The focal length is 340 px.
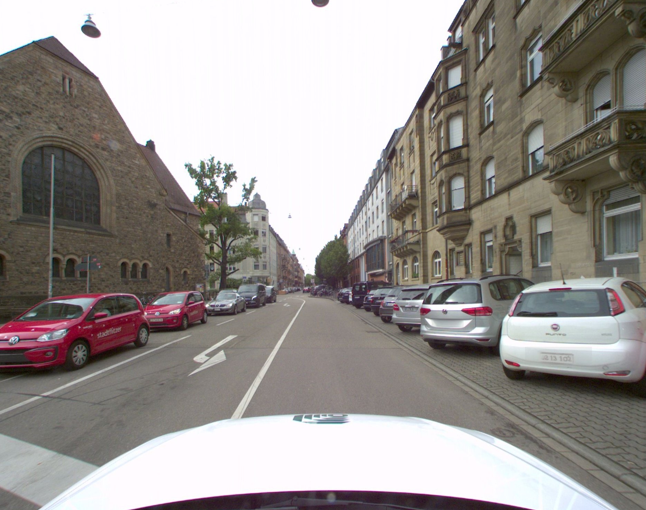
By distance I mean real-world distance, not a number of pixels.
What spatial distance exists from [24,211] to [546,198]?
100 ft

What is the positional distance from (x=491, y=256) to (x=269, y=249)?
204ft

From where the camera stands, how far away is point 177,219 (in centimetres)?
3567

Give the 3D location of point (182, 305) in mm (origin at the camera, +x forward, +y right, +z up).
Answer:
(12438, -5315, -1899)

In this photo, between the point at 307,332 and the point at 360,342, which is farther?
the point at 307,332

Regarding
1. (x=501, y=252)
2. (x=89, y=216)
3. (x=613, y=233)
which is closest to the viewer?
(x=613, y=233)

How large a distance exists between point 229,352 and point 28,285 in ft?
73.9

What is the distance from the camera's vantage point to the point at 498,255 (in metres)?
16.6

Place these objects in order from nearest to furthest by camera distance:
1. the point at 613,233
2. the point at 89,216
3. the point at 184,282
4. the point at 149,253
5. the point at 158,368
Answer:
1. the point at 158,368
2. the point at 613,233
3. the point at 89,216
4. the point at 149,253
5. the point at 184,282

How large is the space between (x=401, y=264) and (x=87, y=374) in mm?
30210

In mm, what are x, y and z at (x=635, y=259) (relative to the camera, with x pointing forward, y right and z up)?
(9611, 8734, -147)

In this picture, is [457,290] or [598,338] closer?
[598,338]

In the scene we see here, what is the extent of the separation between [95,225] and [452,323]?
1163 inches

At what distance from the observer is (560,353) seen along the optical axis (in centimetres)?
437

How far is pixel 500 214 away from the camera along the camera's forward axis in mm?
16523

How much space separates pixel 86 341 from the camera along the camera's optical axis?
655cm

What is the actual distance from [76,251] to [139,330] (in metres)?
21.7

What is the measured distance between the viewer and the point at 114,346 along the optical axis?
290 inches

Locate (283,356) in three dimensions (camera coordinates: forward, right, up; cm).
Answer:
(739, -89, -227)

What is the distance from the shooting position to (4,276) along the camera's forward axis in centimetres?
2096

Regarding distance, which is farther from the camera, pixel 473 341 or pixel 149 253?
pixel 149 253

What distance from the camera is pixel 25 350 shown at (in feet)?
19.0

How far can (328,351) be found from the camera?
7.99 m
